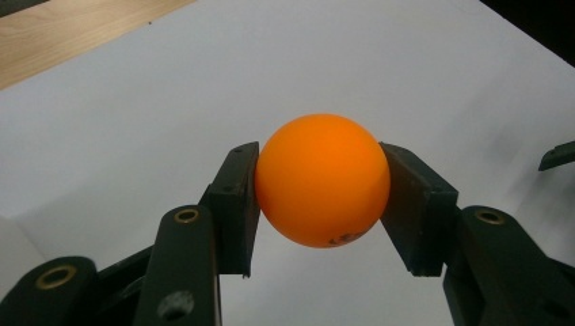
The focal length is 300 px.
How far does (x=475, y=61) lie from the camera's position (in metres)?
0.366

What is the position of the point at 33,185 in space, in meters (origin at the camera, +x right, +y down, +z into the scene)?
(-0.193, 0.017, 0.221)

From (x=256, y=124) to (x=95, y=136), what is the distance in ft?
0.446

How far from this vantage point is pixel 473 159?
30.5cm

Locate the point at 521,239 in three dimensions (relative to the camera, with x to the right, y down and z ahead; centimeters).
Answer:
(5.0, 1.6, 6.3)

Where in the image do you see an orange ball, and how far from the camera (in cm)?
(319,177), 8.0 cm

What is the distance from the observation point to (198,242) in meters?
0.063

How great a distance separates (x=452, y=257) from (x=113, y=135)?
260mm

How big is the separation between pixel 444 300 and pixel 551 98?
302 mm

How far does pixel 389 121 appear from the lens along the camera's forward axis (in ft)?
1.001

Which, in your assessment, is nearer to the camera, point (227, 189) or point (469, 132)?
point (227, 189)

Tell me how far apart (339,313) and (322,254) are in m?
0.044

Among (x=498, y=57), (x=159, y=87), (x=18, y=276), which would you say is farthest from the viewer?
(x=498, y=57)

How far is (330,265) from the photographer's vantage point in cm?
23.5

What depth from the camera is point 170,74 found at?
0.280m

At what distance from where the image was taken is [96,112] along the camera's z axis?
0.827ft

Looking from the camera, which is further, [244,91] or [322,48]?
[322,48]

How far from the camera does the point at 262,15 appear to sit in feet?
1.091
